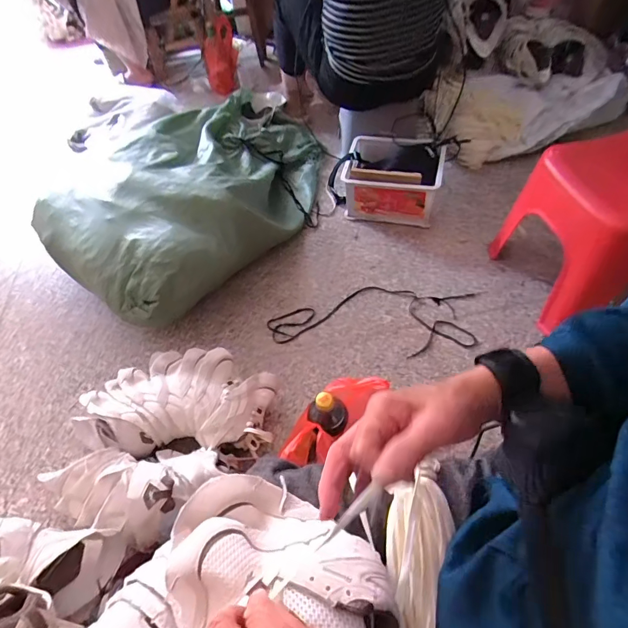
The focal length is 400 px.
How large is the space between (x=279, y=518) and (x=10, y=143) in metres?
2.062

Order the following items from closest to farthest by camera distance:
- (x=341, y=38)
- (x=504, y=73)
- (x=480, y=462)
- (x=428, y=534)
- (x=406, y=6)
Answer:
(x=428, y=534), (x=480, y=462), (x=406, y=6), (x=341, y=38), (x=504, y=73)

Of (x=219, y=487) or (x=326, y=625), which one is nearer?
(x=326, y=625)

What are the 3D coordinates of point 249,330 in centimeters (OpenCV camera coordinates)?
(-17.7, 4.7, 109.4)

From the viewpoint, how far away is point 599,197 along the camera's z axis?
87.9 centimetres

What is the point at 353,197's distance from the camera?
1.219 m

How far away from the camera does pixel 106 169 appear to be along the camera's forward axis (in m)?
1.167

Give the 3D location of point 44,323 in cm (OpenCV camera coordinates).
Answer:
(-78.8, 2.9, 116.7)

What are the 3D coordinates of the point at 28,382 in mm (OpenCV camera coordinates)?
(-756, 182, 1058)

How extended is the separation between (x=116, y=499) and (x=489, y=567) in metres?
0.635

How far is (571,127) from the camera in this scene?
1424 millimetres

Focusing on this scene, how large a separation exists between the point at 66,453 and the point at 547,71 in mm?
2010

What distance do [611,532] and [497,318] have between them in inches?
33.76

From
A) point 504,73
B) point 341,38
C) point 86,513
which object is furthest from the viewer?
point 504,73

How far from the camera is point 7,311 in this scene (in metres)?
1.202

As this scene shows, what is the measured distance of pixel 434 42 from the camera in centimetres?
121.2

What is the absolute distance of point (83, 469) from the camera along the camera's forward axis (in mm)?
745

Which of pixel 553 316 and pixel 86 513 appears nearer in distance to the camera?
pixel 86 513

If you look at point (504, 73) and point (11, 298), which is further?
point (504, 73)

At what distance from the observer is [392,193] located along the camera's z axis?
3.836 ft

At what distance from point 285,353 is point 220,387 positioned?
22.9 centimetres

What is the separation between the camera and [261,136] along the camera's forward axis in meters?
1.447

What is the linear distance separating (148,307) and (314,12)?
1.019 m
